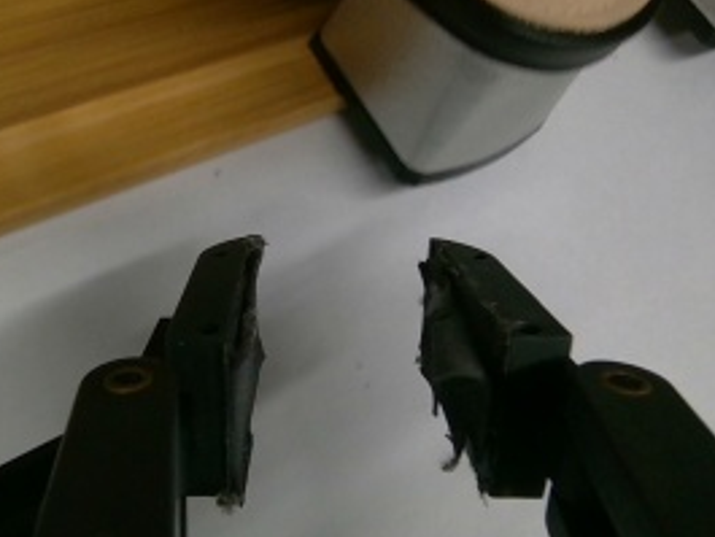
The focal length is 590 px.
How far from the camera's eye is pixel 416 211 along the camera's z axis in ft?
0.530

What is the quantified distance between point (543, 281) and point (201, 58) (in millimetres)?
111

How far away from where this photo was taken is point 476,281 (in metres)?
0.091

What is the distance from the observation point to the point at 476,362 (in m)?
0.084

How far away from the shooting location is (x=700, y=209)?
194mm

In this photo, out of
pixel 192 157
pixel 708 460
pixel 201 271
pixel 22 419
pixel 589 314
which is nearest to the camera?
pixel 708 460

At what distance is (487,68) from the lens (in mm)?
117

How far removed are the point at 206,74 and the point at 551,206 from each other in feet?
0.341

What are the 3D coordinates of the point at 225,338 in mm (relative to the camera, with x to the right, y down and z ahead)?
(-17, 9, 73)

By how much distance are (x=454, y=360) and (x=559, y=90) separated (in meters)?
0.083

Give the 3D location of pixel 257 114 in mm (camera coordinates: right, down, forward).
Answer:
(-25, -38, 144)

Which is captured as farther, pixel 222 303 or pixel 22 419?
pixel 22 419

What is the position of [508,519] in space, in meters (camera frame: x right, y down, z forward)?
(0.035, 0.060, 0.144)

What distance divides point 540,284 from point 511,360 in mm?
95

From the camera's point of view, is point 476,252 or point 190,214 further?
point 190,214

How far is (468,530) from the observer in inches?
5.53

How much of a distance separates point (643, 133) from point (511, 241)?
6.6 cm

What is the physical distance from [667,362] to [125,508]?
0.530 ft

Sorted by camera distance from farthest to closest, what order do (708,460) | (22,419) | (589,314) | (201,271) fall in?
(589,314) → (22,419) → (201,271) → (708,460)

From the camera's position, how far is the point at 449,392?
83 mm

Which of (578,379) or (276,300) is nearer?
(578,379)

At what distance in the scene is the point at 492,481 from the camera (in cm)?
8.2

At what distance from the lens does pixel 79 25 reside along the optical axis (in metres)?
0.142
